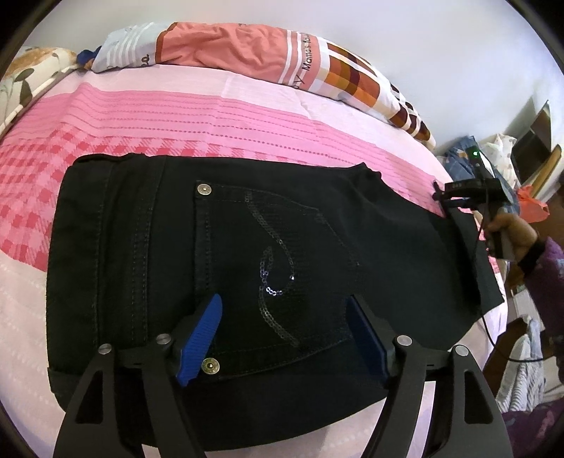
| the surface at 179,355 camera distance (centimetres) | 6.1 |
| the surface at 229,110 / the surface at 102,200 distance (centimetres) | 22.8 |
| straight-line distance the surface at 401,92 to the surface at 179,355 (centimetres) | 89.5 |
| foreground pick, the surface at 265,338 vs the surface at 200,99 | surface at 265,338 |
